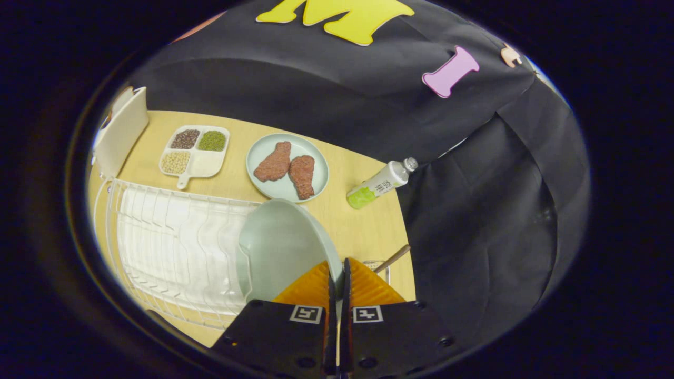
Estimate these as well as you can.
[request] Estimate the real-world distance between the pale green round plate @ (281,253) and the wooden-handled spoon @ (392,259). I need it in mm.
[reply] About 196 mm.
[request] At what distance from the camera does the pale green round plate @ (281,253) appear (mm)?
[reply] Maybe 197 mm.
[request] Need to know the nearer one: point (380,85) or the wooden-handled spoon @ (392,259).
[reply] The wooden-handled spoon @ (392,259).
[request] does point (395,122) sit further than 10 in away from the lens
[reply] yes
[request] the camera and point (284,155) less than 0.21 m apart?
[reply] no
